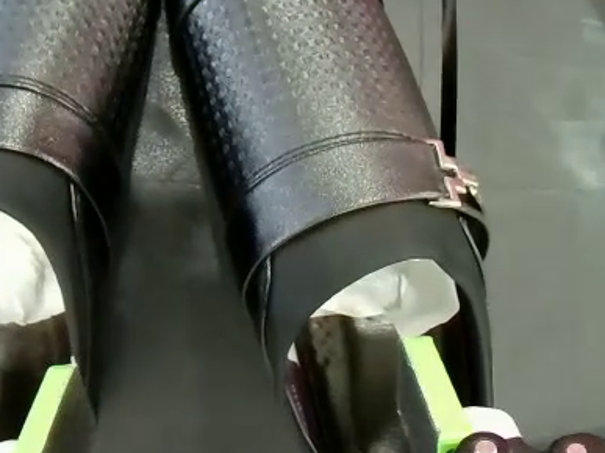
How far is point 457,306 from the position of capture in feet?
0.537

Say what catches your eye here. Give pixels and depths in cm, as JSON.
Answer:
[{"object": "stand", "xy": [185, 338], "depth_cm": 24.1}]

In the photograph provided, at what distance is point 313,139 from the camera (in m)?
0.161

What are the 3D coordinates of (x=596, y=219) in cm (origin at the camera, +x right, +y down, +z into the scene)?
(15.3, -0.3, 26.7)

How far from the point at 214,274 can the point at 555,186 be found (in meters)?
0.168

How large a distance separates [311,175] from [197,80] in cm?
5.8

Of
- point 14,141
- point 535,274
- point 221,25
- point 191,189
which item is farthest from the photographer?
point 535,274

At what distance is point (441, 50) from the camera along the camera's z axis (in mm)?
247

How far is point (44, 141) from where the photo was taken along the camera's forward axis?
0.142 metres

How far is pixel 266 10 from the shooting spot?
0.572ft

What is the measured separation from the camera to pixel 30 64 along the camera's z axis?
0.490 ft

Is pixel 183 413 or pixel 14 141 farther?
pixel 183 413

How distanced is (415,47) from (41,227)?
17.5cm

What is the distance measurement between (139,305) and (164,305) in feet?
0.036

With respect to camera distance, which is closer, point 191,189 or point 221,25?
point 221,25

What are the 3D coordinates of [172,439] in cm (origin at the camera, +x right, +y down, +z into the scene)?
(-5.8, 10.0, 24.6)

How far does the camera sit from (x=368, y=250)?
5.89 inches

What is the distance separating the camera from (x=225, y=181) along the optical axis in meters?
0.173
